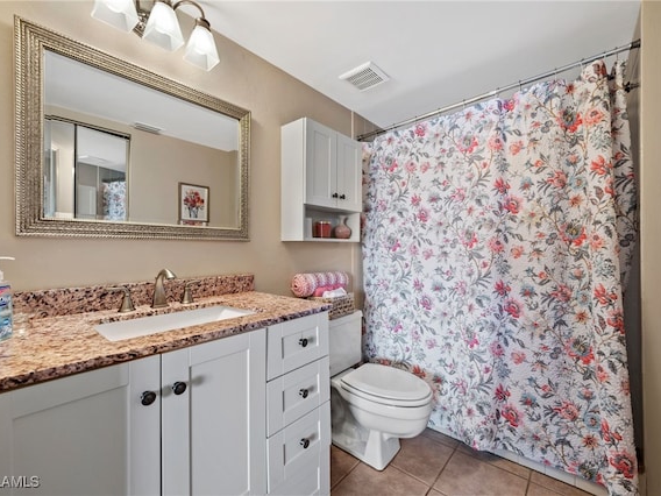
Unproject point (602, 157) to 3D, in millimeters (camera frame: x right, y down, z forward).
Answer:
(1196, -397, 1278)

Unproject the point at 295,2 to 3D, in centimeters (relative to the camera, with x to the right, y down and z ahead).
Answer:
(-16, -111, 133)

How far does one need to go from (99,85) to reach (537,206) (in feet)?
6.66

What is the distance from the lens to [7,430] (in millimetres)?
586

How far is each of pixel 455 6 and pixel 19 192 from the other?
187cm

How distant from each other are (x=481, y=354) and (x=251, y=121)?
1.83 metres

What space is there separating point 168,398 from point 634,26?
247 cm

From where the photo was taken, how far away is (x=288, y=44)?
1.59 meters

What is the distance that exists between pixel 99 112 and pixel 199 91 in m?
0.45

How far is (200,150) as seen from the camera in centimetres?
146

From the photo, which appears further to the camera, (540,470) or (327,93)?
(327,93)

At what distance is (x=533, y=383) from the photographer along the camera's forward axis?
4.95 feet

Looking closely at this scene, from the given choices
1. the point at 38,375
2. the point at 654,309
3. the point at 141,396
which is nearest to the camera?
the point at 38,375

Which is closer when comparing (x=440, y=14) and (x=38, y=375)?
(x=38, y=375)

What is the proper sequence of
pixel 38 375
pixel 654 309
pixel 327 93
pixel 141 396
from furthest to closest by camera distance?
pixel 327 93
pixel 654 309
pixel 141 396
pixel 38 375

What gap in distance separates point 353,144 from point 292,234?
785mm

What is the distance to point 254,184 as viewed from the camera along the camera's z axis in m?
1.66

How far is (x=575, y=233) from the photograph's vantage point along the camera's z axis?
1399 millimetres

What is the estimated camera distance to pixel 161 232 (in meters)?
1.29

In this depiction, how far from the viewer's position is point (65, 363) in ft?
2.12

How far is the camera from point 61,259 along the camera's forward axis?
1.06m

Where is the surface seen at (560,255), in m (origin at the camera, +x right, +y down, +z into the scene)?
(1.14, 0.04, 1.44)

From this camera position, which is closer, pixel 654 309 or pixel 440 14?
pixel 654 309
